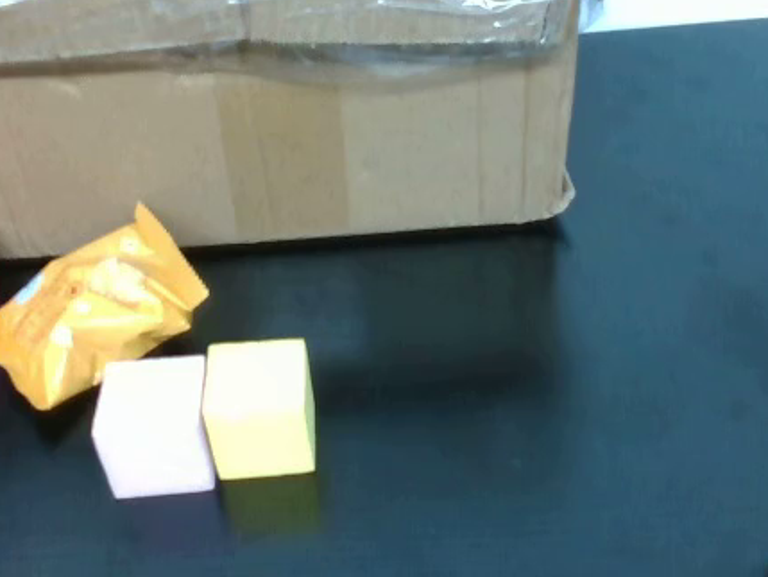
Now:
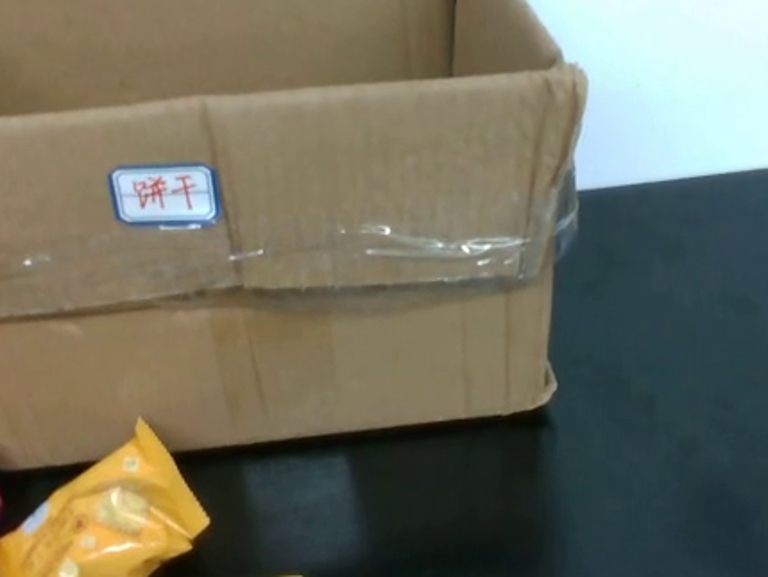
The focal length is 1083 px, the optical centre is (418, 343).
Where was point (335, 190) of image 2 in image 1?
out of view
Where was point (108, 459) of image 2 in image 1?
[106, 238]
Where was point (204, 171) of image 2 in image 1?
out of view
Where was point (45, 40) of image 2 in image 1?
out of view
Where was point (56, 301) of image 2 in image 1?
[53, 50]
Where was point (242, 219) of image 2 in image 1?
out of view
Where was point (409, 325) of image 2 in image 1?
[423, 106]
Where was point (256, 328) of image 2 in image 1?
[263, 100]
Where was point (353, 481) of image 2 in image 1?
[360, 278]
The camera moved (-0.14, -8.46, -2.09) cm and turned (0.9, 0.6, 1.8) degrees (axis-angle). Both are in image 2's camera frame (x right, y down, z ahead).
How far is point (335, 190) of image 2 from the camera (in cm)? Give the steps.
Match in image 1: out of view, so can't triangulate
Estimated depth ≈ 41.4 cm
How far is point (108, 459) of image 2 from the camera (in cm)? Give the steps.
Match in image 1: (106, 238)
Lens distortion: small
Without the rotation = (106, 238) rotated by (-0.9, -0.6, -1.8) degrees = (91, 265)
Parallax in y = 265 - 459 = -194 px
Pixels from centre = 265 - 343 = -78 px
Depth = (focal length × move down - pixels from centre × move ahead) / parallax = (1083 × (-8.46) - (-78) × (-2.09)) / (-194) = (-9162.18 - 163.02) / (-194) = -9325.2 / (-194) = 48.1 cm
